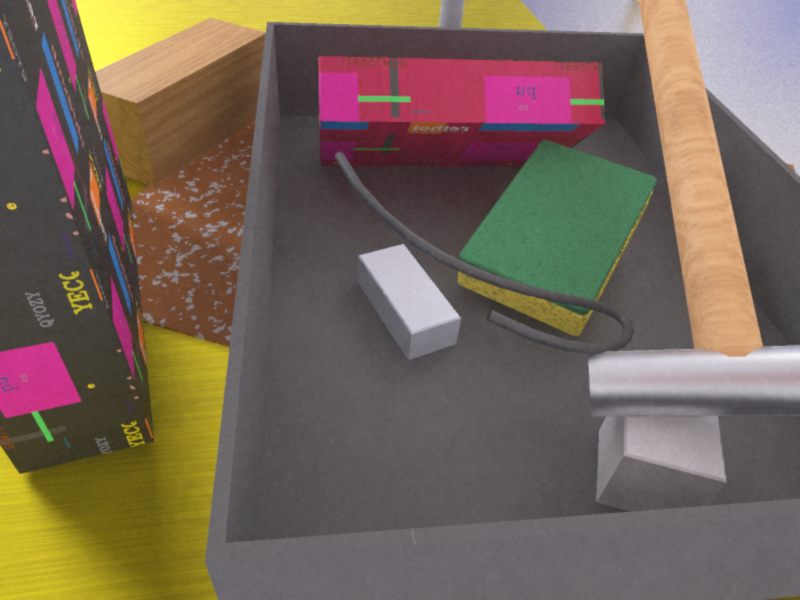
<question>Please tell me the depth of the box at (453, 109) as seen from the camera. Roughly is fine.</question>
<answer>37 centimeters.</answer>
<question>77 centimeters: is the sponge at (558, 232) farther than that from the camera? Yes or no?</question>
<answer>No.</answer>
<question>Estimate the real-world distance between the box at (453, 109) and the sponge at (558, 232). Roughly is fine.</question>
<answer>10 centimeters.</answer>
